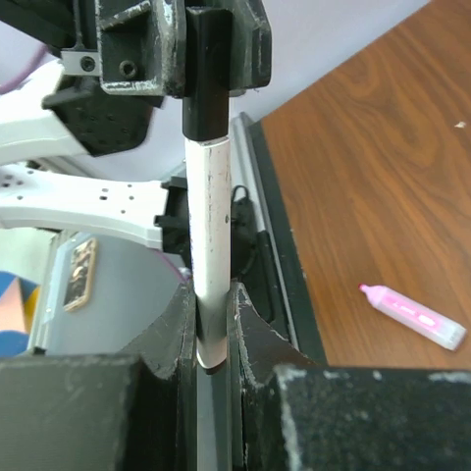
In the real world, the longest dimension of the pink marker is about 10 centimetres.
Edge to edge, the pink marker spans 2 centimetres.
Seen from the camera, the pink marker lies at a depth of 34 centimetres.
